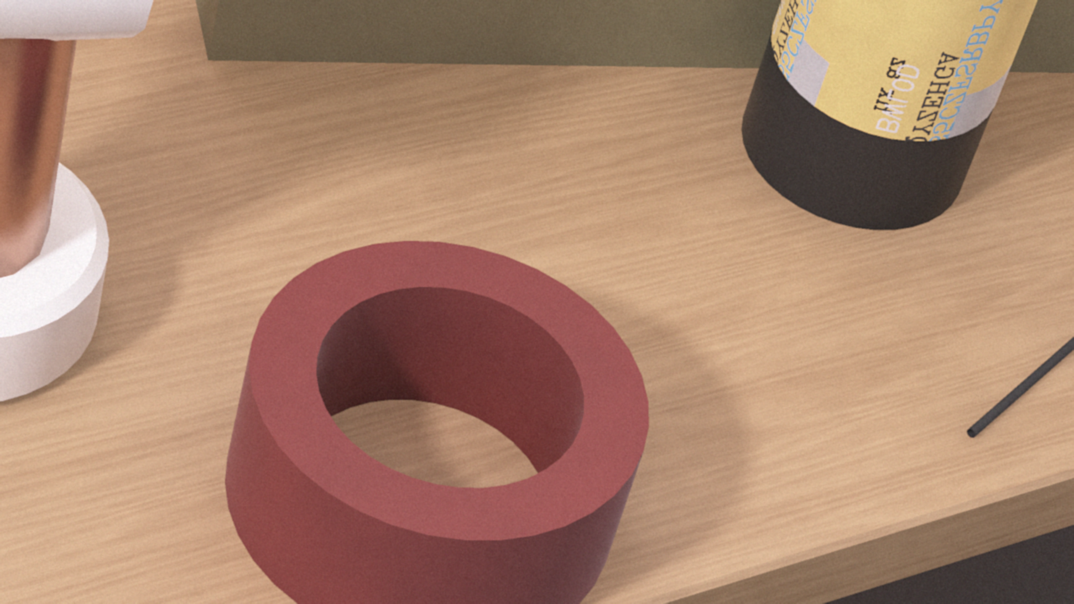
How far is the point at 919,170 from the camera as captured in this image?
1090 mm

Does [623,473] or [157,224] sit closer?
[623,473]

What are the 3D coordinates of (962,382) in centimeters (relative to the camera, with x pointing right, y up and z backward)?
(13.3, -2.5, -106.5)

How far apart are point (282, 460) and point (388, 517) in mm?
34

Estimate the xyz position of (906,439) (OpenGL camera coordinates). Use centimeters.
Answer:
(11.3, -4.2, -104.2)

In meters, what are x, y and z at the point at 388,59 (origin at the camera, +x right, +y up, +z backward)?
(-0.048, 0.079, -1.114)

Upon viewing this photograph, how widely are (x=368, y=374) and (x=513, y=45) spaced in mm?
168

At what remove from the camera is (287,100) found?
1092 millimetres

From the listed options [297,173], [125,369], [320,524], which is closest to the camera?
[320,524]

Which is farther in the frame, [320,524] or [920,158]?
[920,158]

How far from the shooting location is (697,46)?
1.14m

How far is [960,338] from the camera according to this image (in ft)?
3.54

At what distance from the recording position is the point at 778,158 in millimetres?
1103

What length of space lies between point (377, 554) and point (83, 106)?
222mm

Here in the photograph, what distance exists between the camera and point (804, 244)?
109.4cm

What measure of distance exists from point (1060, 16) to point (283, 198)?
0.28m

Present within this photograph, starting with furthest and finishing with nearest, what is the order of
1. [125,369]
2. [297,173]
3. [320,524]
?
1. [297,173]
2. [125,369]
3. [320,524]

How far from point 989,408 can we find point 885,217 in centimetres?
7.9

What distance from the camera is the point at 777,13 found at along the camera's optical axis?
1.10 meters

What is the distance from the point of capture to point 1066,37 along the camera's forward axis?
117.1 centimetres

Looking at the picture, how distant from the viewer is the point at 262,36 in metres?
1.09

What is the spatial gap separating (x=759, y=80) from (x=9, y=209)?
27.8 cm
